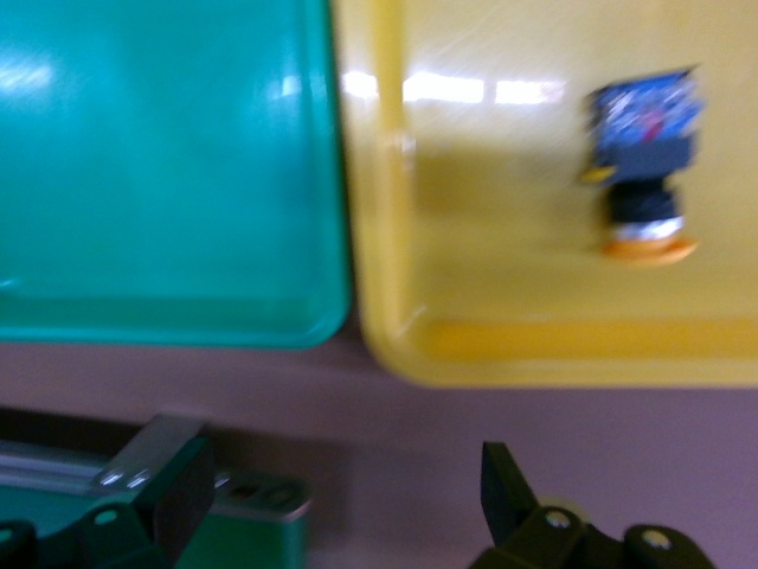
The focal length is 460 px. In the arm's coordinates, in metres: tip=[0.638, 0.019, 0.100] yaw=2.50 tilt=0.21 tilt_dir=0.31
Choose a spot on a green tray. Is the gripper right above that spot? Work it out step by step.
Green tray: at (172, 202)
Spot straight below the gripper: (378, 358)
Gap right in the image ≈ -0.117 m
Gap up in the image ≈ 0.078 m
Image right, in the arm's axes = (cos(yaw), sin(yaw)) = (cos(2.50), sin(2.50)) = (-0.801, 0.598)
Image up, in the arm's axes = (-sin(yaw), cos(yaw)) = (-0.598, -0.801)
Move = gap right * image right + gap up * image up = -0.117 * (-0.801, 0.598) + 0.078 * (-0.598, -0.801) = (0.047, -0.132) m
Target = tip + move = (0.638, 0.019) + (0.047, -0.132) = (0.685, -0.113) m
Length of the move = sqrt(0.047^2 + (-0.132)^2) = 0.140 m
Lined up (within 0.02 m)? 0.140 >= 0.02, so no
